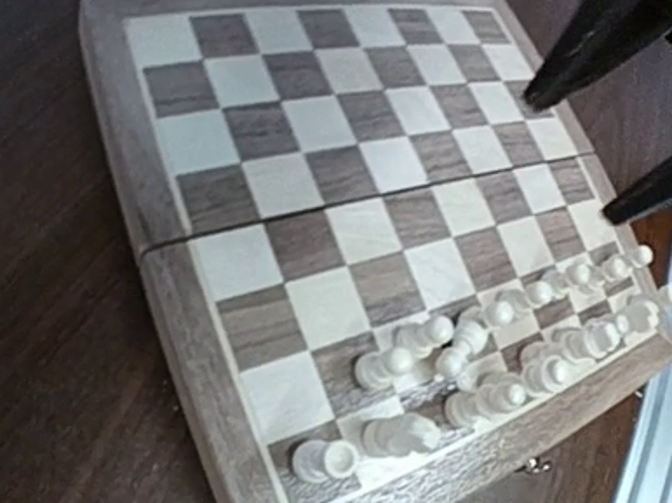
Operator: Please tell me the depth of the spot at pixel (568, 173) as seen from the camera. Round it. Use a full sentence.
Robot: From the lens, the spot at pixel (568, 173) is about 34 centimetres away.
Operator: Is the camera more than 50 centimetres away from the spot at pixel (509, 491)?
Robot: No
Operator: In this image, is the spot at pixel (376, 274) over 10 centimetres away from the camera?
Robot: Yes
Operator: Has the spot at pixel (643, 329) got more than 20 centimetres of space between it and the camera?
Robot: Yes
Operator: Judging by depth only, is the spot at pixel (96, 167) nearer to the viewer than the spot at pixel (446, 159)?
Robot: Yes
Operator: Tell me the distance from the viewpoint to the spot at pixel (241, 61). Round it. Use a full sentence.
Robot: Measured from the camera, the spot at pixel (241, 61) is 28 centimetres away.
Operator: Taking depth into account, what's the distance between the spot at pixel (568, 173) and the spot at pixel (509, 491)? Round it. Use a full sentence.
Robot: A string stretched from the spot at pixel (568, 173) to the spot at pixel (509, 491) would measure 19 centimetres.
